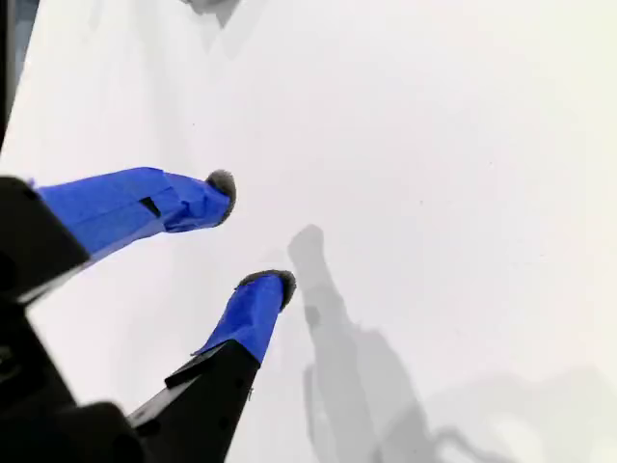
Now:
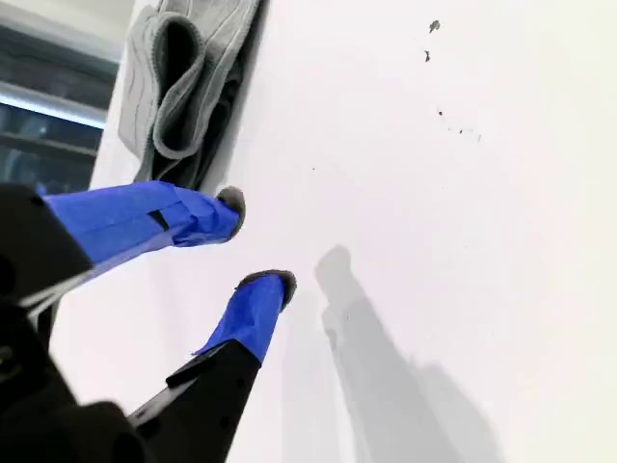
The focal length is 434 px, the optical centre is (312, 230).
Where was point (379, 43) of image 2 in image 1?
out of view
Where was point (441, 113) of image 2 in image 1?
out of view
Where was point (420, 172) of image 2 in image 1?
[596, 68]
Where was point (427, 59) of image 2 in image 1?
out of view
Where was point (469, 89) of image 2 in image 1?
out of view
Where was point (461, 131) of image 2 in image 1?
out of view
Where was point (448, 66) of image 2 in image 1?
out of view
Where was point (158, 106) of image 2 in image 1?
out of view
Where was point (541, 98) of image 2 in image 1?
out of view
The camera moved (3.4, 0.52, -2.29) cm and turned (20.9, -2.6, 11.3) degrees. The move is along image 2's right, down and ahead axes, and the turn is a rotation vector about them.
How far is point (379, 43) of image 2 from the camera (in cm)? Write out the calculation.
Match in image 1: out of view, so can't triangulate
Depth ≈ 15.6 cm
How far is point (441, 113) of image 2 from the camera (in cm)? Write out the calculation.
Match in image 1: out of view, so can't triangulate
Depth ≈ 12.9 cm
